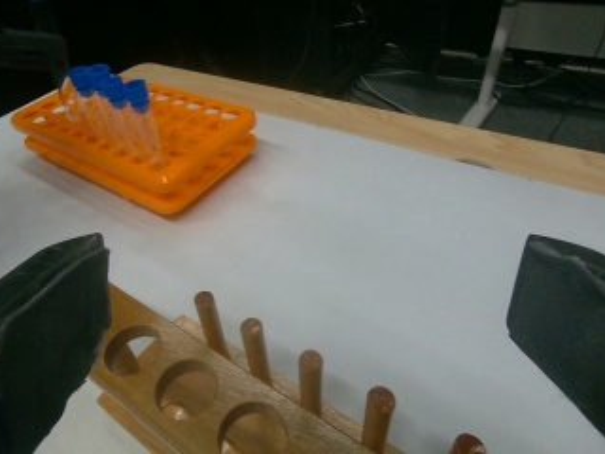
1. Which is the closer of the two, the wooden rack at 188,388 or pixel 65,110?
The wooden rack at 188,388 is nearer.
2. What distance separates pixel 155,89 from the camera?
It's roughly 422 mm from the lens.
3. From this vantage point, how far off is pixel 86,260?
Looks like 72 mm.
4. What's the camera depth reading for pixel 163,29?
Pixel 163,29 sits about 1519 mm away.
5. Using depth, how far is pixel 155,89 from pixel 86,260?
They're about 399 mm apart.
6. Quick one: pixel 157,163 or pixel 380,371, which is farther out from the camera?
That's pixel 157,163.
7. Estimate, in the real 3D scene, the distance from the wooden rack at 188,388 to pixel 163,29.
Approximately 1665 mm.
